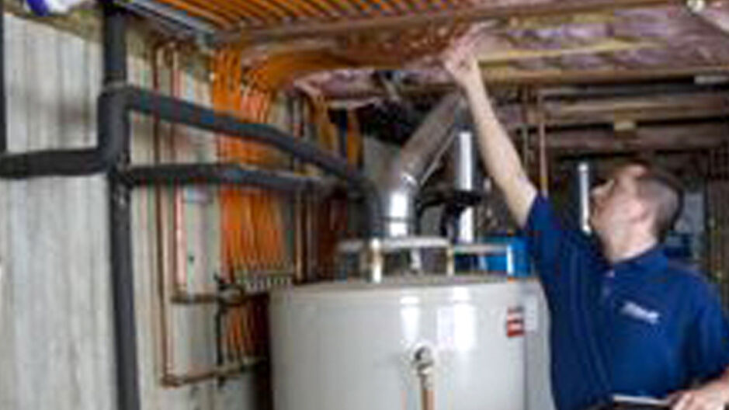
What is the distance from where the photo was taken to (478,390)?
2.60m

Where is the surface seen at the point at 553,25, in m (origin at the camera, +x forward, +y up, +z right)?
(2.77, 0.44, 0.46)

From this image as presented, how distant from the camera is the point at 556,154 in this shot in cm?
623

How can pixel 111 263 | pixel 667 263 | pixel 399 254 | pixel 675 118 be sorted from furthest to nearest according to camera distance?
1. pixel 675 118
2. pixel 399 254
3. pixel 667 263
4. pixel 111 263

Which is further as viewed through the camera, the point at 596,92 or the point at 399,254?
the point at 596,92

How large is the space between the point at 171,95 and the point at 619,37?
122cm

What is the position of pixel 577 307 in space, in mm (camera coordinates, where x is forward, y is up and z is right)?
(2773, -250, 519)

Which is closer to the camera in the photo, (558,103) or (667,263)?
(667,263)

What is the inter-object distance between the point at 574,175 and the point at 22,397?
12.0 feet

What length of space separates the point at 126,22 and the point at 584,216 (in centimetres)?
289

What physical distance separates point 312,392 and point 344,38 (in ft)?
2.66

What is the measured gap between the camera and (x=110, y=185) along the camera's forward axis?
2.35 m

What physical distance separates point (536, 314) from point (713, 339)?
33.5 inches

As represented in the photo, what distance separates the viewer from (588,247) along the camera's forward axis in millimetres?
2853

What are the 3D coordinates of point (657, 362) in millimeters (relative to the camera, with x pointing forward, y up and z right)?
(2641, -365, 679)

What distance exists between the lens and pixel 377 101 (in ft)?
12.1

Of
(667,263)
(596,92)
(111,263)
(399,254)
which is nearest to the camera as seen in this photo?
(111,263)

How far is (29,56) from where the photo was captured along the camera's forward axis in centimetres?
213

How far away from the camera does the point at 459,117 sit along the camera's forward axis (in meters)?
3.40

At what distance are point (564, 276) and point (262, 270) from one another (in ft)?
2.60

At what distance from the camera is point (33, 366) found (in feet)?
6.83

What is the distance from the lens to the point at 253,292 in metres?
2.95

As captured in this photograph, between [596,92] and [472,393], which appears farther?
[596,92]
